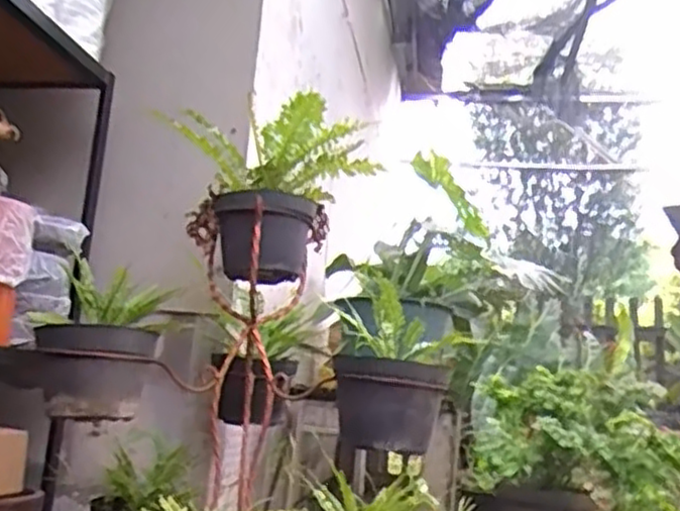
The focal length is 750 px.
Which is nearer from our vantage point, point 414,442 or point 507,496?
point 414,442

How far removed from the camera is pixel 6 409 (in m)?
1.51

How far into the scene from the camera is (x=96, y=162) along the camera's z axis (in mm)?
1633

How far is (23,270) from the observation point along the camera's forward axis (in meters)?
1.29

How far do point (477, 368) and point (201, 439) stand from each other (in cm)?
131.8

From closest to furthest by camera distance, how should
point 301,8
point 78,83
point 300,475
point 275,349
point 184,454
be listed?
point 184,454
point 275,349
point 78,83
point 300,475
point 301,8

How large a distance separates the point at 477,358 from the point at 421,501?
1304 millimetres

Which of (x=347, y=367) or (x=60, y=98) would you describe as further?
(x=60, y=98)

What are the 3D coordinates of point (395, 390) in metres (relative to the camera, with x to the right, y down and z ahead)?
(0.079, 0.191, 1.066)

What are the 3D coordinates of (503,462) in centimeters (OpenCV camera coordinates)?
(33.6, 42.3, 154.1)

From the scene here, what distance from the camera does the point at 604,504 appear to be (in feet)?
4.81

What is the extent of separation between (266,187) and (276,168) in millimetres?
38

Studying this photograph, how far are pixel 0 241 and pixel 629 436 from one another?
1.29 meters

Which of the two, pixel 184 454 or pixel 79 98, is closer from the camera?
pixel 184 454

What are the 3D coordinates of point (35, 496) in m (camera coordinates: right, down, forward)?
(-0.536, 0.424, 1.303)

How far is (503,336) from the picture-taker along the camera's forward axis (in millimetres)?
2614

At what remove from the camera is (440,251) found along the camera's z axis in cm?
245.9

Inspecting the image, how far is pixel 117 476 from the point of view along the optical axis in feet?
4.22

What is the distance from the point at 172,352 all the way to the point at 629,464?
92.8 centimetres

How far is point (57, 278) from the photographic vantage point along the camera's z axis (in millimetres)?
1352

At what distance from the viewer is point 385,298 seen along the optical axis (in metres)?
1.18

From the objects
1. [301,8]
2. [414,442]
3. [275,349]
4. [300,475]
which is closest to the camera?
[414,442]

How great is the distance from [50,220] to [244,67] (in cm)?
66.8
